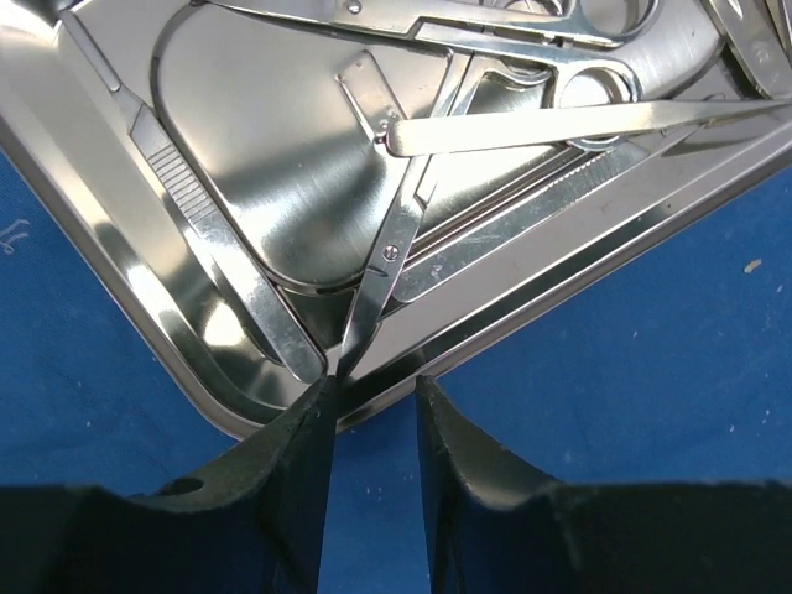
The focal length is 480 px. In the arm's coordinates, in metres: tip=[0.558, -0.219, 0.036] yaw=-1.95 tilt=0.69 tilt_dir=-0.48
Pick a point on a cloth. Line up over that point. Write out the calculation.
Cloth: pixel (656, 376)
Going straight down, the gripper lands at: (376, 372)
Error right in the image ≈ 0.099 m
Error up in the image ≈ -0.005 m
Image right, in the arm's axes = (cos(yaw), sin(yaw)) = (cos(-1.95), sin(-1.95)) = (-0.370, -0.929)
Image up, in the arm's axes = (-sin(yaw), cos(yaw)) = (0.929, -0.370)
Move = error right * image right + error up * image up = 0.099 * (-0.370, -0.929) + (-0.005) * (0.929, -0.370) = (-0.041, -0.090) m
Goal = tip + move = (0.558, -0.219) + (-0.041, -0.090) = (0.517, -0.309) m
Length of the move = sqrt((-0.041)^2 + (-0.090)^2) = 0.099 m
Lined up to begin with (within 0.02 m)? 0.099 >= 0.02, so no
